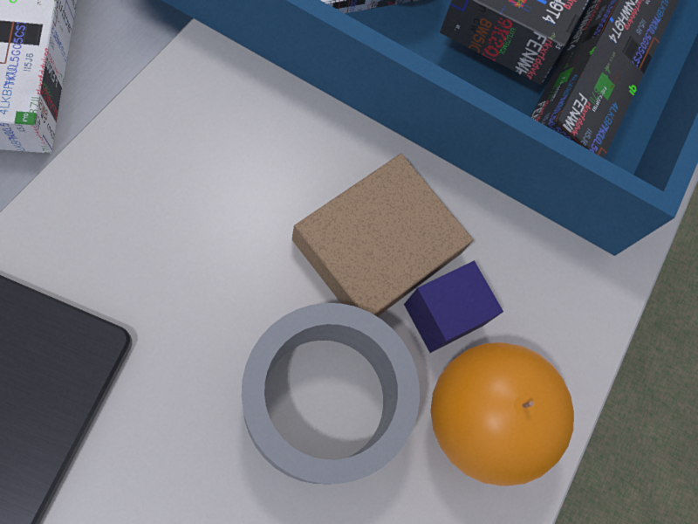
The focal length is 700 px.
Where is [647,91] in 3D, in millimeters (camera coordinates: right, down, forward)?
(231, -132, 540)

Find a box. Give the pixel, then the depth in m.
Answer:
[380,237], 0.447 m

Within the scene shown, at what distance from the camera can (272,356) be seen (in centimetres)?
39.6

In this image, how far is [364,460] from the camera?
0.385 m

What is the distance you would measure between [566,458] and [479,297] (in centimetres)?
12.2

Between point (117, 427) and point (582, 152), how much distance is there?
0.329m

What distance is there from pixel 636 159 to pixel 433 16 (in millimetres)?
187

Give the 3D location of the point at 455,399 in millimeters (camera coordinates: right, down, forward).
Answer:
(59, 77, 389)

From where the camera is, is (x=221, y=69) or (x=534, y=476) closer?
(x=534, y=476)

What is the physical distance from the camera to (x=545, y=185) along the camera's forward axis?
0.465 metres

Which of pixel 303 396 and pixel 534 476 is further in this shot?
pixel 303 396

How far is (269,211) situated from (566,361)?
224 mm

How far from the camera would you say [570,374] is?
1.530 feet

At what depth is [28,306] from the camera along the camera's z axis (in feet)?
1.385

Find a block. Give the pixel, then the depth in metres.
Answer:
[452, 306], 0.426 metres

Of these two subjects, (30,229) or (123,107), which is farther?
(123,107)

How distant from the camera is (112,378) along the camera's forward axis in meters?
0.421

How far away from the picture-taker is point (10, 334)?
416mm

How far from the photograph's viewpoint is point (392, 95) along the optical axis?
1.530 ft
